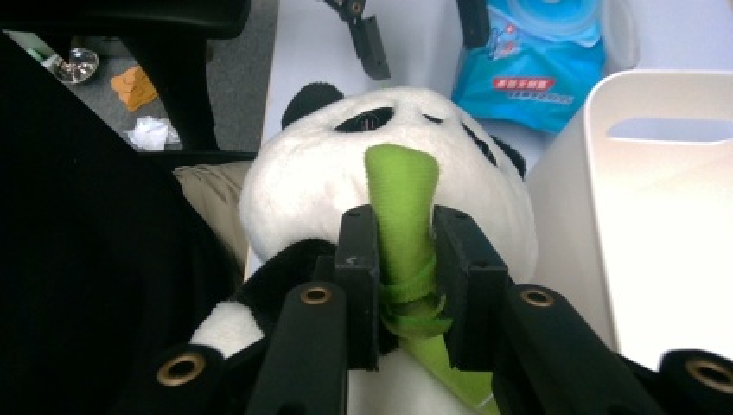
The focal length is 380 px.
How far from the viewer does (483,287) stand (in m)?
0.07

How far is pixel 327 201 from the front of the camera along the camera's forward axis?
0.13 m

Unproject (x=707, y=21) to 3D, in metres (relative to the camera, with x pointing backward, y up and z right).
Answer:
(-0.411, 0.204, 0.374)

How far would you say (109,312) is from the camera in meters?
0.30

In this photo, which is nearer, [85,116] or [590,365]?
[590,365]

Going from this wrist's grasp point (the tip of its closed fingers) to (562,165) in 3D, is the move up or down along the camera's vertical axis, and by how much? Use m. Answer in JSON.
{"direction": "up", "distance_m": 0.030}

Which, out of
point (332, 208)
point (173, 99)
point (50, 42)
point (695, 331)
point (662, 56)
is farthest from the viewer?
point (50, 42)

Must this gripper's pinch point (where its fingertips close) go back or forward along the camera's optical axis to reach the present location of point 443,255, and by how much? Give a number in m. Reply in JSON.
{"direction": "back", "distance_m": 0.022}

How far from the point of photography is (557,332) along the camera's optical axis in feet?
0.20

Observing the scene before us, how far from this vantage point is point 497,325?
0.247 feet

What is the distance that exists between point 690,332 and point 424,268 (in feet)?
1.03

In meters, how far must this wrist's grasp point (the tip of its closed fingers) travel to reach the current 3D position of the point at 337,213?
0.02

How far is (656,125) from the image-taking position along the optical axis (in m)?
0.36

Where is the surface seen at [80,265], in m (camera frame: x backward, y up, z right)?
(-0.278, -0.043, -0.213)

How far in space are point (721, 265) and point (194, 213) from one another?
1.628ft

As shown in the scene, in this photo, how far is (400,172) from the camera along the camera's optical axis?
10.5cm

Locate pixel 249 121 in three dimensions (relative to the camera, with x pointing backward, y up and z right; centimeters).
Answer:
(-115.1, 26.2, -35.7)

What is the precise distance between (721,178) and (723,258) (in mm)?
74

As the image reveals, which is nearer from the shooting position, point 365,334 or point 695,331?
point 365,334

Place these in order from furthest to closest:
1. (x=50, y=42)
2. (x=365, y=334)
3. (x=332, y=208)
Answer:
(x=50, y=42) > (x=332, y=208) > (x=365, y=334)

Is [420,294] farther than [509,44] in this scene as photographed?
No

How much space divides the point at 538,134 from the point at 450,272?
0.32 meters

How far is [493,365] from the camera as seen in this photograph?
3.02 inches

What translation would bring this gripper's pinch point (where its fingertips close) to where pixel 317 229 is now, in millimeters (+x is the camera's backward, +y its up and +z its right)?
(-18, -1, -26)

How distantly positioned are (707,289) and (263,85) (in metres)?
1.17

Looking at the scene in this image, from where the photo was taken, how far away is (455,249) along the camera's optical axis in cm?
8.2

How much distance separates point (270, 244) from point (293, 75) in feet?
0.92
